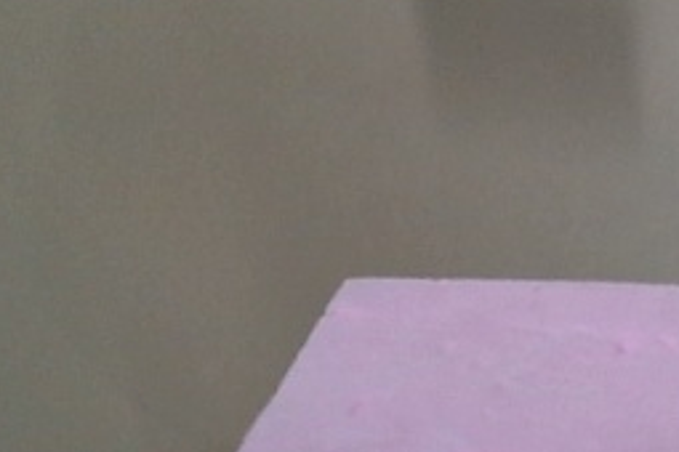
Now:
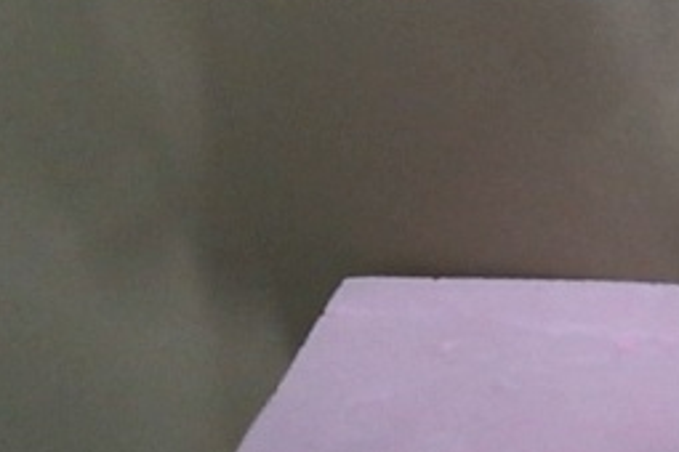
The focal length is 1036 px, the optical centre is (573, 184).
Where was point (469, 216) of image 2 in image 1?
[238, 371]
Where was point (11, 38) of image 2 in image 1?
[37, 305]
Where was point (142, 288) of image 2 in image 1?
[109, 412]
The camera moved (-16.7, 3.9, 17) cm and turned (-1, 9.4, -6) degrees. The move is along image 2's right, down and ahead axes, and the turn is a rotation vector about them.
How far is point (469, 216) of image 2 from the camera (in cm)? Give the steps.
In image 1: (238, 371)
Lens distortion: small
With the camera's turn undone = (238, 371) rotated by (1, -9.4, 6) degrees = (21, 317)
Disparity in x = 21 - 469 = -448 px
Pixels from centre = 21 - 573 = -552 px
Depth = (focal length × move right - pixels from centre × move ahead) / disparity = (1036 × (-16.7) - (-552) × 17) / (-448) = (-17301.2 - (-9384)) / (-448) = -7917.2 / (-448) = 17.7 cm
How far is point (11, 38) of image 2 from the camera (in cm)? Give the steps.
In image 1: (37, 305)
Lens distortion: small
With the camera's turn undone = (37, 305) rotated by (1, -9.4, 6) degrees = (-210, 227)
Disparity in x = -210 - 11 = -221 px
Pixels from centre = -210 - 573 = -783 px
Depth = (focal length × move right - pixels from centre × move ahead) / disparity = (1036 × (-16.7) - (-783) × 17) / (-221) = (-17301.2 - (-13311)) / (-221) = -3990.2 / (-221) = 18.1 cm
